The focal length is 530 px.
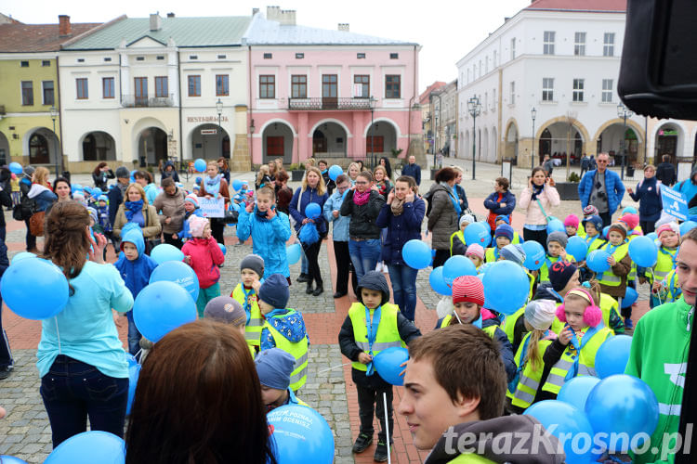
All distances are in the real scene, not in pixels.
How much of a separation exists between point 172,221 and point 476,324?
19.4 feet

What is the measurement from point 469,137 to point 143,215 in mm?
58829

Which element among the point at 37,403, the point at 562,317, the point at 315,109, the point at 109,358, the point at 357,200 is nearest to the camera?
the point at 109,358

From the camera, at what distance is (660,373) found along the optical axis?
2.17 m

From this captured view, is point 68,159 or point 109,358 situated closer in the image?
point 109,358

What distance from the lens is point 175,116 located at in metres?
42.1

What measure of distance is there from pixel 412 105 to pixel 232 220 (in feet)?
113

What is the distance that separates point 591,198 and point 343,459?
7578mm

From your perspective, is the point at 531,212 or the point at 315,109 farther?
the point at 315,109

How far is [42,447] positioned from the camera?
4230 millimetres

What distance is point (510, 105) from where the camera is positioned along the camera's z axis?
4728 centimetres

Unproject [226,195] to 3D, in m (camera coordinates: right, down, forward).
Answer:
(-2.57, -0.77, 11.05)

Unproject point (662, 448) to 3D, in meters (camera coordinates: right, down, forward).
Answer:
(1.25, 0.87, 2.10)

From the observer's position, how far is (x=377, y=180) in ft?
32.2

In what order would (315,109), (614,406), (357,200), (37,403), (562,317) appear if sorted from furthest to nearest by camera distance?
1. (315,109)
2. (357,200)
3. (37,403)
4. (562,317)
5. (614,406)

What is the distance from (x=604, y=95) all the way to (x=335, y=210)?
4366 cm

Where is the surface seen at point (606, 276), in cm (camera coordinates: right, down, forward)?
(315, 54, 641)

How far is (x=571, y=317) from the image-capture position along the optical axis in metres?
3.69

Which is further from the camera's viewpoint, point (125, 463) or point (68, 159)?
point (68, 159)

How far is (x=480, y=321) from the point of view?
148 inches

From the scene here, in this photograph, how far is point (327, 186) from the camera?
10.2 metres

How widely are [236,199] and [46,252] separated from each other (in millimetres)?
8267

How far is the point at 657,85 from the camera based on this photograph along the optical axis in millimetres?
1302
